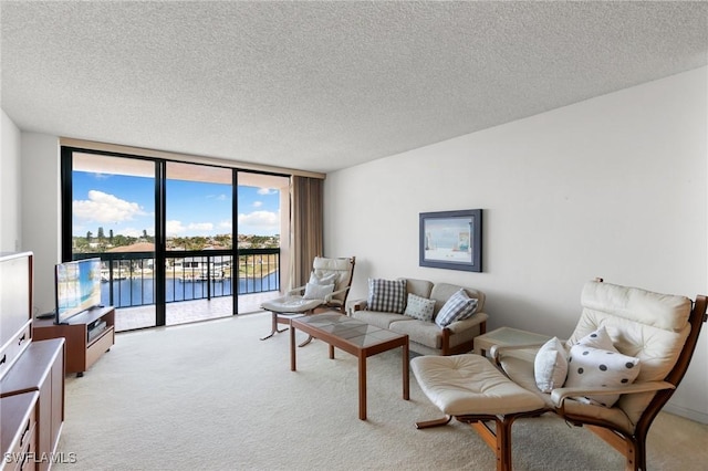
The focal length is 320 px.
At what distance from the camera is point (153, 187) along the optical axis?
14.6 ft

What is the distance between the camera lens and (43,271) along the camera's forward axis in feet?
11.8

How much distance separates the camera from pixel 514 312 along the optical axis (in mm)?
3219

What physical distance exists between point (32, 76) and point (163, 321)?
3.29 m

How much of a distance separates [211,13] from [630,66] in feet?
8.82

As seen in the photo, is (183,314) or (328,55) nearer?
(328,55)

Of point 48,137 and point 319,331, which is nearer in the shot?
point 319,331

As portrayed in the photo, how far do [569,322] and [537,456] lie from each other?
4.51 feet

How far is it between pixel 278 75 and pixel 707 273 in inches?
130

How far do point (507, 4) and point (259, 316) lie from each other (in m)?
4.83

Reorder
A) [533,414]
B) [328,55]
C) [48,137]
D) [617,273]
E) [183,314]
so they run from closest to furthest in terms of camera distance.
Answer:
[533,414]
[328,55]
[617,273]
[48,137]
[183,314]

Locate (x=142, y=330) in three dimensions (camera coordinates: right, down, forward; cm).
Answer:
(-290, 130, 432)

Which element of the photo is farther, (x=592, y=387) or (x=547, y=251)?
(x=547, y=251)

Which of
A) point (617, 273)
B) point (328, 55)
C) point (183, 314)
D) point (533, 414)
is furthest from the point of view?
point (183, 314)

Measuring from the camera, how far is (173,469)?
179 cm

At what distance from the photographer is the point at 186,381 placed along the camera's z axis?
284cm

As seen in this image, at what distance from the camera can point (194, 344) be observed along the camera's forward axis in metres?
3.80

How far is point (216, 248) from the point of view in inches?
214

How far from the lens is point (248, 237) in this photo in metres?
5.63

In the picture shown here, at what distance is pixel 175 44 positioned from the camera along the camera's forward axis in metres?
1.88

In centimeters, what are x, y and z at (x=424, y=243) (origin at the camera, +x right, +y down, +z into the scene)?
(91, 11, 411)

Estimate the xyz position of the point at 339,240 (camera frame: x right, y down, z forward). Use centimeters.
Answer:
(-27, 9, 571)

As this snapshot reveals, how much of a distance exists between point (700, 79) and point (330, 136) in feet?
10.1
